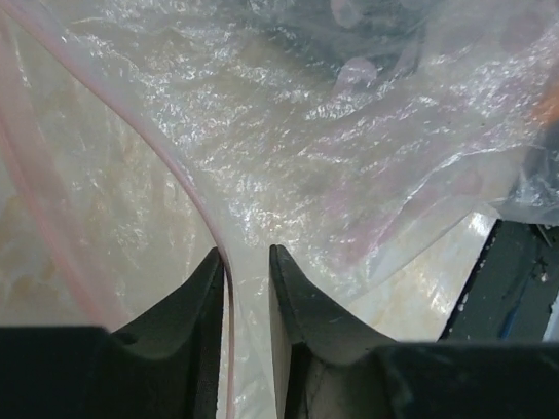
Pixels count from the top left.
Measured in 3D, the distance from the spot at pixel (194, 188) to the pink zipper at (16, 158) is 8.7 cm.
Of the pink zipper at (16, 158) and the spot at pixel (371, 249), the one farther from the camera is the spot at pixel (371, 249).
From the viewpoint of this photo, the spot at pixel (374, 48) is 31.1 cm away.
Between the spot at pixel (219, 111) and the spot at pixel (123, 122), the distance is 5.6 cm.
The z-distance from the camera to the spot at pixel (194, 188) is 23.7 cm.
